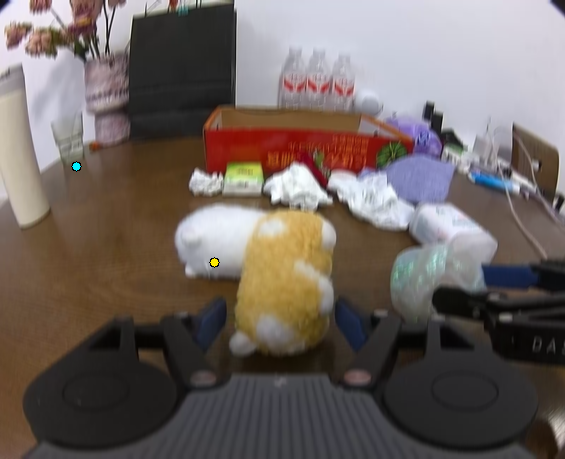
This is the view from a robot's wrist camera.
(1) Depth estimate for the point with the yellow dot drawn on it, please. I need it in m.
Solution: About 0.172 m.
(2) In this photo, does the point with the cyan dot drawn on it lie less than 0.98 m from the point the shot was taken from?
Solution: Yes.
